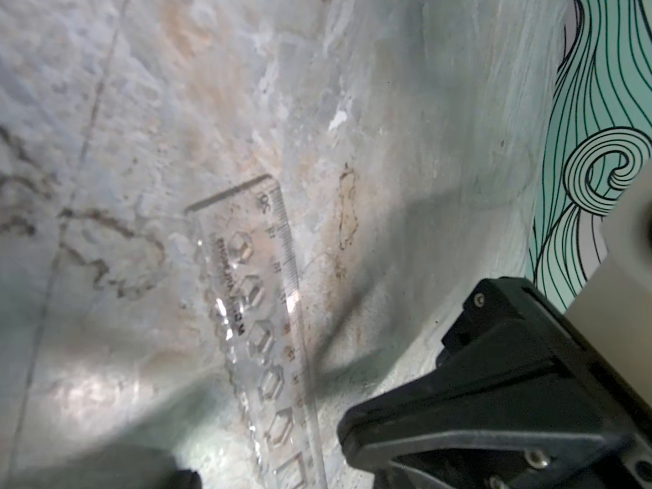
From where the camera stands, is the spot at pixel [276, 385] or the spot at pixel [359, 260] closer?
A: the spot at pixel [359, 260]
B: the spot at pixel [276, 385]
B: the spot at pixel [276, 385]
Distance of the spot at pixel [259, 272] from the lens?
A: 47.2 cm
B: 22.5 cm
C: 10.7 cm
C: 10.7 cm
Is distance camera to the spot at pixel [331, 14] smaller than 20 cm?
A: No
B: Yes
B: Yes
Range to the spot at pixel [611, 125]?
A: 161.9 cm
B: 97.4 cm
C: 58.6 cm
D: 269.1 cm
C: 58.6 cm
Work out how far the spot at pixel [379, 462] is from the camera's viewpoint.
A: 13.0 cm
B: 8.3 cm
A: 13.0 cm
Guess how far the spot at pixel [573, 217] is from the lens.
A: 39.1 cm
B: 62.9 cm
B: 62.9 cm
